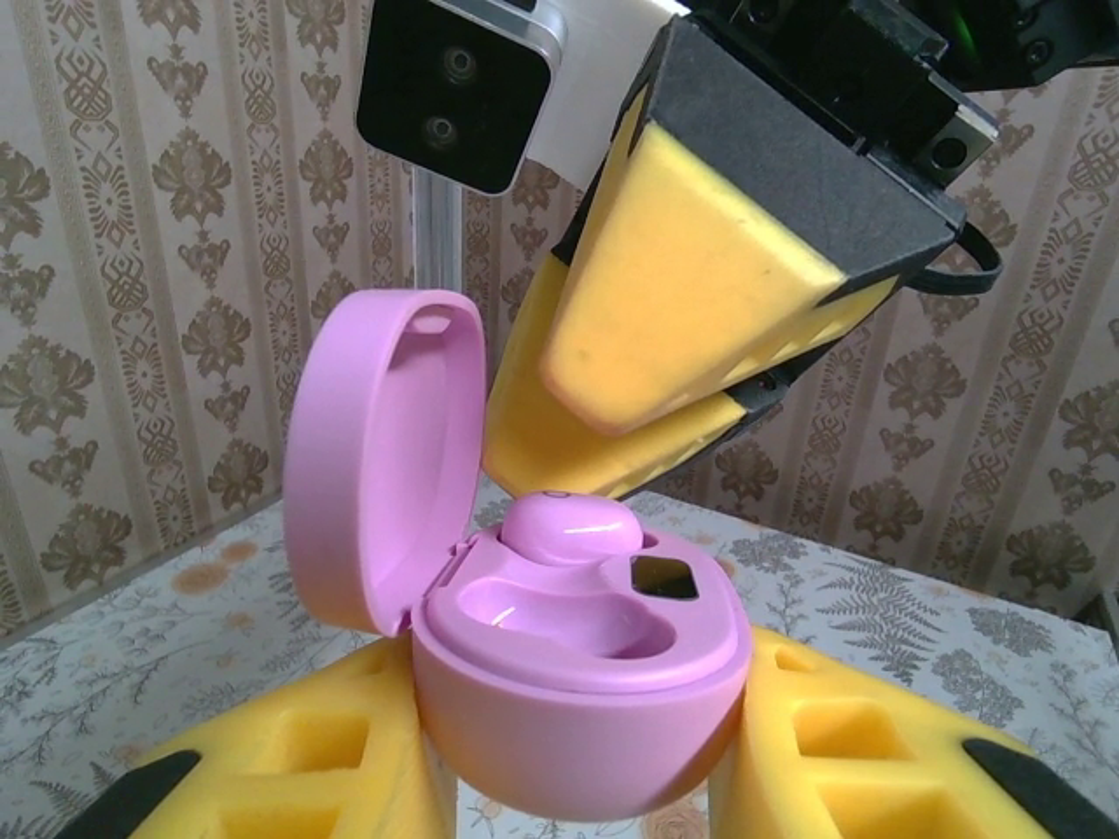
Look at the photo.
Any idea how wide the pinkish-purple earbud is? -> About 1.0 cm.
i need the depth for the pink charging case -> About 6.3 cm.
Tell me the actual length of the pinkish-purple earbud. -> About 2.0 cm.
